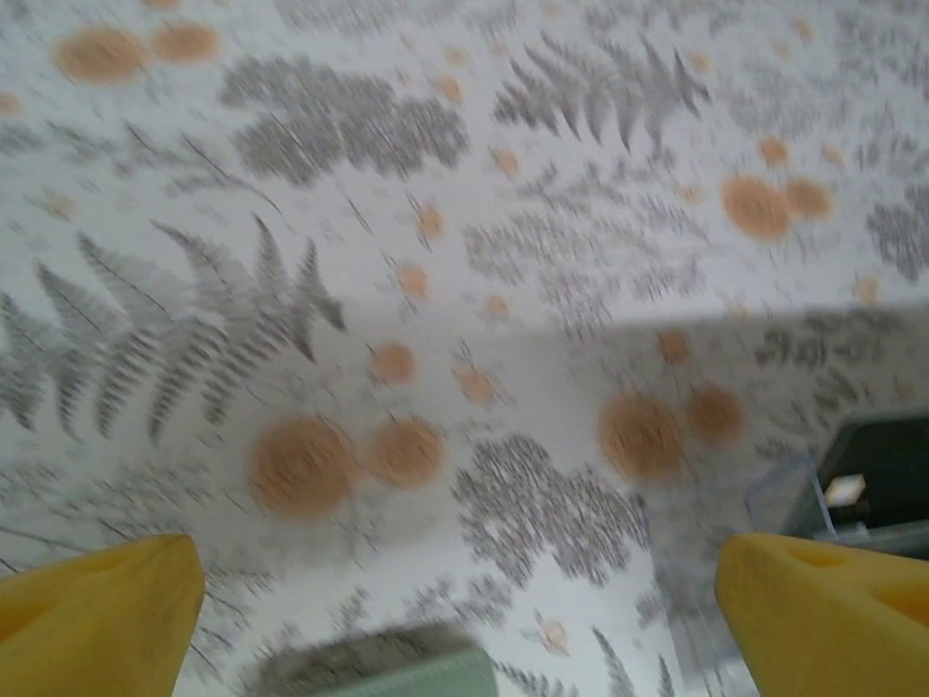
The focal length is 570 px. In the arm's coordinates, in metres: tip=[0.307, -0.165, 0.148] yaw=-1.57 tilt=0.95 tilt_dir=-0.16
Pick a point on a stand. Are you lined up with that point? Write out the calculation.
Stand: at (855, 492)
Where the gripper would land if lowered vertically: (401, 603)
Error right in the picture ~ 0.121 m
Error up in the picture ~ 0.024 m
Picture right, in the arm's axes = (cos(yaw), sin(yaw)) = (cos(-1.57), sin(-1.57)) = (0.001, -1.000)
Picture up, in the arm's axes = (-sin(yaw), cos(yaw)) = (1.000, 0.001)
Move = error right * picture right + error up * picture up = 0.121 * (0.001, -1.000) + 0.024 * (1.000, 0.001) = (0.024, -0.121) m
Goal = tip + move = (0.307, -0.165) + (0.024, -0.121) = (0.331, -0.286) m
Distance to move = sqrt(0.024**2 + (-0.121)**2) = 0.123 m
Lined up (within 0.02 m)? 0.123 >= 0.02, so no
